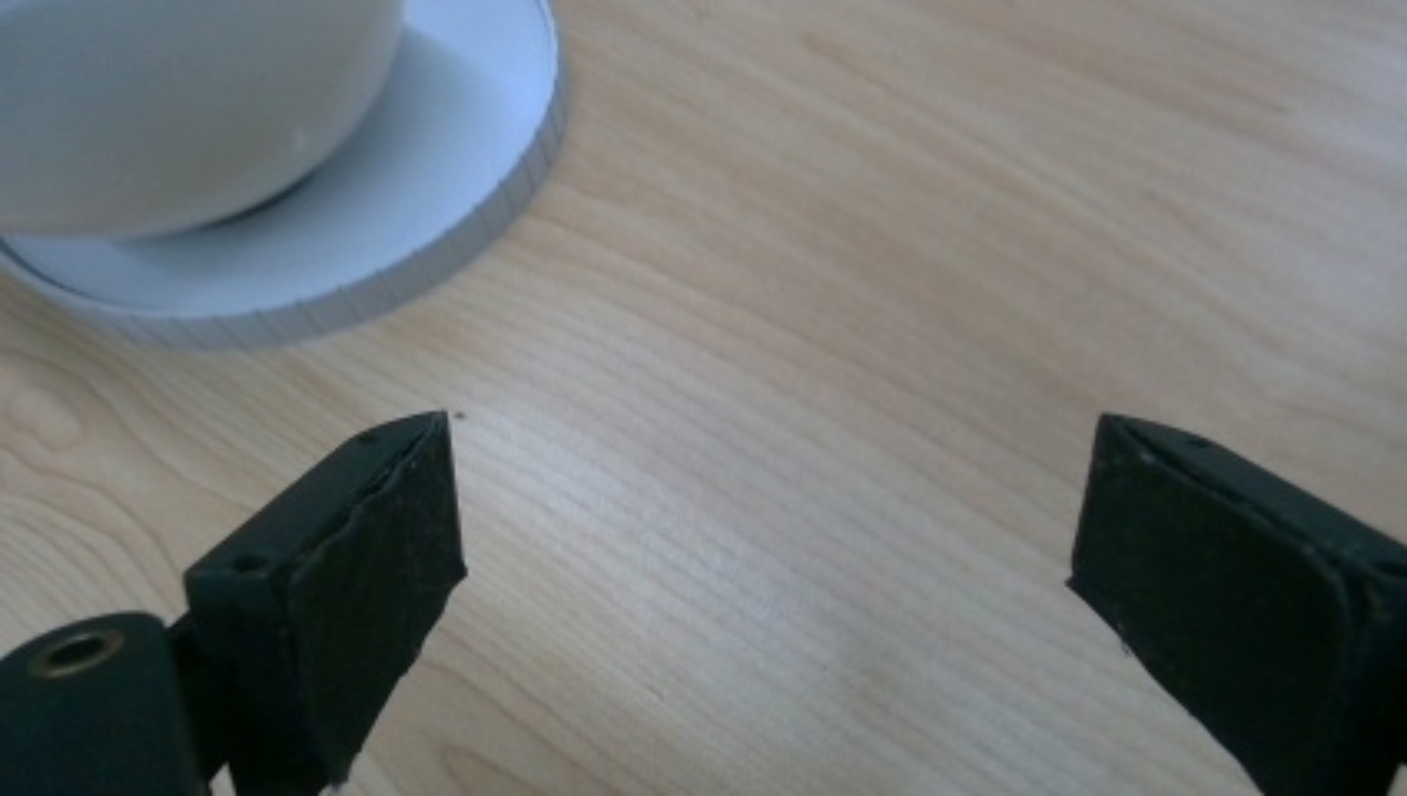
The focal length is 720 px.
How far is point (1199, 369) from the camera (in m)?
0.184
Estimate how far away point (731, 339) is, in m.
0.187
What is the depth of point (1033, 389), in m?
0.181
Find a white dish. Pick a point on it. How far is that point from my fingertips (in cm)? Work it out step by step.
Where the fingertips would meet: at (759, 439), depth ≈ 11.2 cm
White dish: at (300, 270), depth ≈ 18.0 cm
Ahead = object depth − fingertip depth = 18.0 − 11.2 = 6.8 cm
Right of the fingertips ≈ -11.0 cm
Down from the fingertips ≈ -3.8 cm
Straight-line distance = √(ahead² + right² + down²) = √(6.8² + (-11.0)² + (-3.8)²) = 13.5 cm
